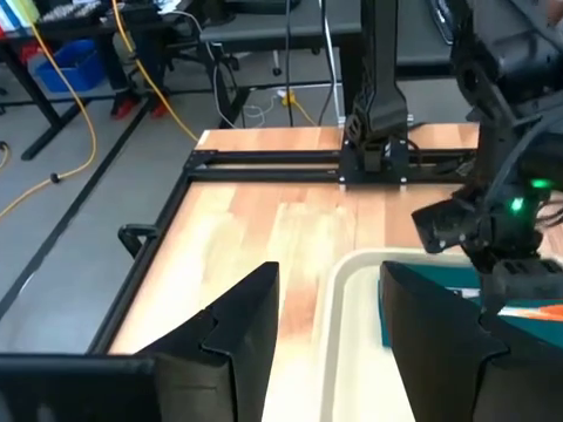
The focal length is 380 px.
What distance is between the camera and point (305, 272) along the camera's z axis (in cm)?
58.1

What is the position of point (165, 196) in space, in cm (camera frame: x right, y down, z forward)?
(-61.3, -7.8, 203.1)

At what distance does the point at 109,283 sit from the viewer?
1.695 meters

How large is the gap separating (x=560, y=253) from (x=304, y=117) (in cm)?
186.6

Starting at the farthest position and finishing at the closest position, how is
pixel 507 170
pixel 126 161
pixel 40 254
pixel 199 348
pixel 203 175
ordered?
pixel 126 161, pixel 40 254, pixel 203 175, pixel 507 170, pixel 199 348

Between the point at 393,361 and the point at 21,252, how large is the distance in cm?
207.4

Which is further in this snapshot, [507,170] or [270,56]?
[270,56]

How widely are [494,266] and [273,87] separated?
241.1cm

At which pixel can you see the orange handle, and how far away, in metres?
(561, 313), 0.464 metres

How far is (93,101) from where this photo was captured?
2.950 m

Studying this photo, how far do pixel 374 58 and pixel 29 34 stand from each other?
201.9 cm

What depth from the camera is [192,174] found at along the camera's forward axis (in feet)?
2.522

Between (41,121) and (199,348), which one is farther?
(41,121)

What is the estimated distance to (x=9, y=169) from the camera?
2494mm

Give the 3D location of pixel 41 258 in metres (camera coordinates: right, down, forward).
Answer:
(-1.182, 0.235, 1.877)

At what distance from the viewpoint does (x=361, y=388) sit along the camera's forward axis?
0.448m

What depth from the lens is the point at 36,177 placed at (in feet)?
7.796

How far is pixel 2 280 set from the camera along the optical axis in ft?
6.007
